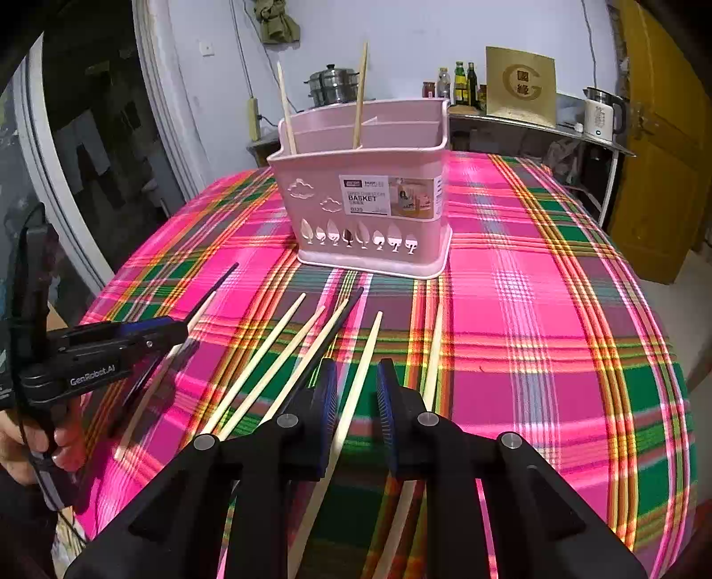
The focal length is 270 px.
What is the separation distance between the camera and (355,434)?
14.4cm

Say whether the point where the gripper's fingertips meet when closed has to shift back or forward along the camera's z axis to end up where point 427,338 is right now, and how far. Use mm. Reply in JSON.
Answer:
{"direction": "forward", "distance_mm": 54}

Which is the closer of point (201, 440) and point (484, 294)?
point (201, 440)

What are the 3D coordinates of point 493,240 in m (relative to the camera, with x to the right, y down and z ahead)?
(0.142, -0.059, 0.250)

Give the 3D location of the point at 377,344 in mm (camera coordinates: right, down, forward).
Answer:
(16, 32, 187)

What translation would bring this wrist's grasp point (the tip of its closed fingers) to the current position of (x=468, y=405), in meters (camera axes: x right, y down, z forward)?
(0.066, 0.027, 0.014)

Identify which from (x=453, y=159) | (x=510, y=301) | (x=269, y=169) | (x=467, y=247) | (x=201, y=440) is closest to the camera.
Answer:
(x=201, y=440)

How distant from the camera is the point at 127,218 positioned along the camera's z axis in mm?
2167

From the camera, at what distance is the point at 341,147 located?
216 millimetres

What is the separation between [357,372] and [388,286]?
0.083 metres

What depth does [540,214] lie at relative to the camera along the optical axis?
10.92 inches

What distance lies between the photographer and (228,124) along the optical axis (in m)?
0.998

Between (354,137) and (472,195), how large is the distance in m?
0.206

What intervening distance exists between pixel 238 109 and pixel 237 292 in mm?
1265

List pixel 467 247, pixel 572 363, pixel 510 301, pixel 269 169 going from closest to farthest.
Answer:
pixel 572 363, pixel 510 301, pixel 467 247, pixel 269 169

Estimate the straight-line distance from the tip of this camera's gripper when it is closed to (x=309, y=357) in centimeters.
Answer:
6.7

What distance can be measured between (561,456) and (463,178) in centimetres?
39.7

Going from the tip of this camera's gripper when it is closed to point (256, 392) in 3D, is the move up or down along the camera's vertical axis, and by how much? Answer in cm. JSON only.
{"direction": "down", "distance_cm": 2.8}

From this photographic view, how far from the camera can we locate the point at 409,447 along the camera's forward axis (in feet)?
0.214

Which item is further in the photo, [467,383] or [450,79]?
[450,79]

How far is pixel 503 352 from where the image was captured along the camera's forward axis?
163mm

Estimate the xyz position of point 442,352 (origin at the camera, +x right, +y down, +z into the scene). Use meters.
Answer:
(0.058, 0.035, 0.173)

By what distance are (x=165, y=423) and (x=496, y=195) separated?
0.452 metres

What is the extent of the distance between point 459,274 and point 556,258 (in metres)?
0.113

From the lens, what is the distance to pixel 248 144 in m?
1.147

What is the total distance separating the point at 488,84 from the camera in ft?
2.362

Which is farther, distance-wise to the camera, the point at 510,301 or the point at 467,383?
the point at 510,301
